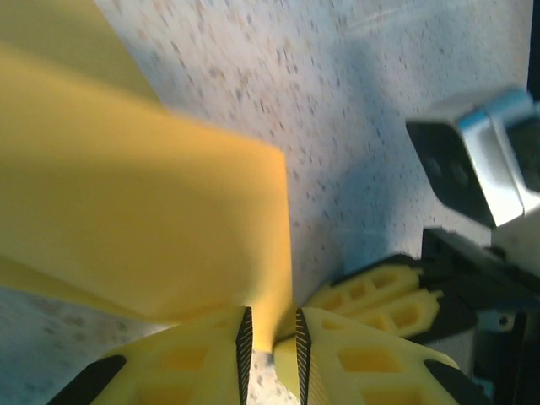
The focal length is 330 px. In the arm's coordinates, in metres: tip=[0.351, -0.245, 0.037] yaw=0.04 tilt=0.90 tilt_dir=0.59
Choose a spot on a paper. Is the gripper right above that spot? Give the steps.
Paper: at (127, 212)
Going straight down, the gripper lands at: (217, 300)
Gap right in the picture ≈ -0.030 m
Gap up in the picture ≈ 0.032 m
Picture right, in the arm's axes = (cos(yaw), sin(yaw)) = (cos(0.04), sin(0.04)) = (0.999, 0.040)
Picture up, in the arm's axes = (-sin(yaw), cos(yaw)) = (-0.040, 0.999)
Move = gap right × picture right + gap up × picture up = -0.030 × (0.999, 0.040) + 0.032 × (-0.040, 0.999) = (-0.031, 0.031) m
Goal = tip + move = (0.351, -0.245) + (-0.031, 0.031) = (0.320, -0.214) m
Distance to move = √((-0.031)² + 0.031²) = 0.044 m
Lined up (within 0.02 m)? 0.044 ≥ 0.02, so no
